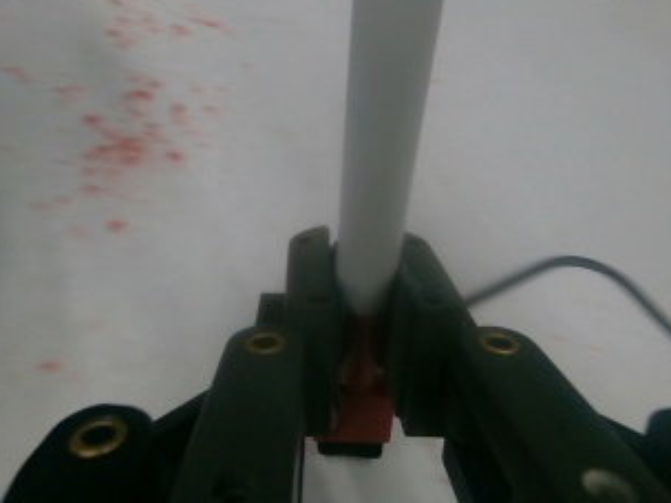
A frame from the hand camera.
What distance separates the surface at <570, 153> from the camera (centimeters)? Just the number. 18.0
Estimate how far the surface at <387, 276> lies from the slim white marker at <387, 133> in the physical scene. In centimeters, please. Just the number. 2.8
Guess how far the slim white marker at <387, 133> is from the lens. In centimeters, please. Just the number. 6.9
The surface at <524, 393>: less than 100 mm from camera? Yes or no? yes
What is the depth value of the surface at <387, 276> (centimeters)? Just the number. 8.7
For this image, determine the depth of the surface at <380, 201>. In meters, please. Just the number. 0.077
